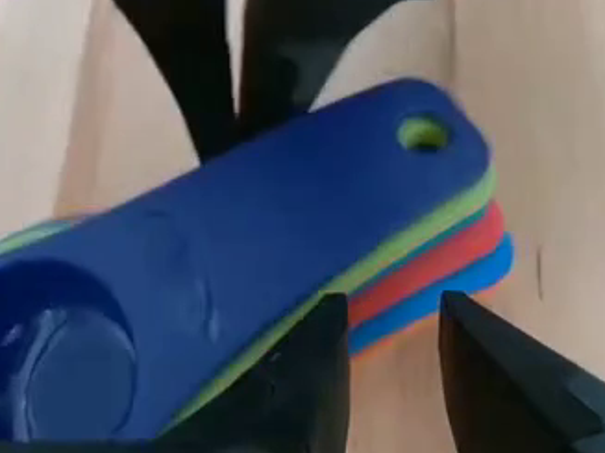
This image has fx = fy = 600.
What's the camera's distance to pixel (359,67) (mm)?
200

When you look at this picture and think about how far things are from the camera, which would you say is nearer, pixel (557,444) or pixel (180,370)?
pixel (557,444)

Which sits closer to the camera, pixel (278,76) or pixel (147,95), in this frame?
pixel (278,76)

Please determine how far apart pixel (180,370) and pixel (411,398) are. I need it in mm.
83

